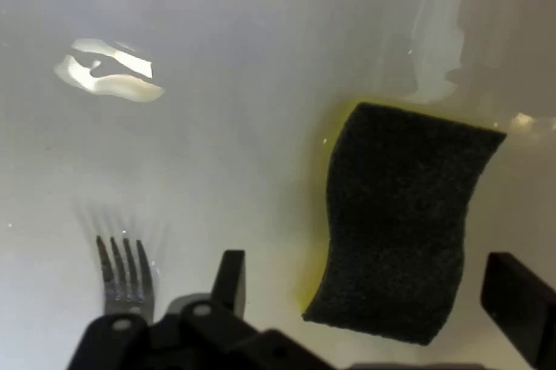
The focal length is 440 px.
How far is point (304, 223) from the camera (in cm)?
23.6
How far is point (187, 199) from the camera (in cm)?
23.0
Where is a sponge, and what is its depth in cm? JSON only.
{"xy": [410, 156], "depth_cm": 20.5}
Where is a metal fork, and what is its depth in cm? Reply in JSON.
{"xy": [129, 291], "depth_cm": 24.1}
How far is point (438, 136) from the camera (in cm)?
20.2
